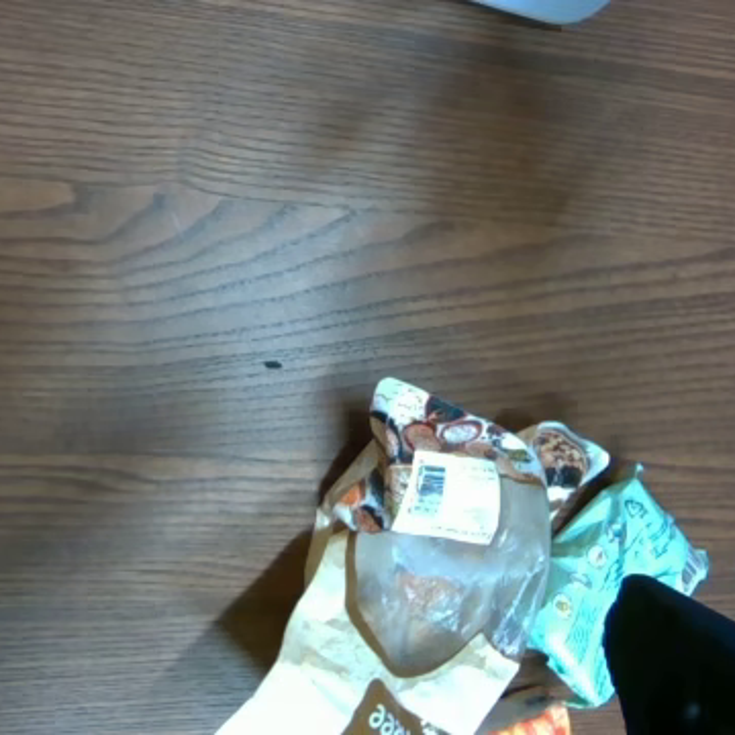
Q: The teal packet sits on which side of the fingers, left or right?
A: right
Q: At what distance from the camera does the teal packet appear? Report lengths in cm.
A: 34.8
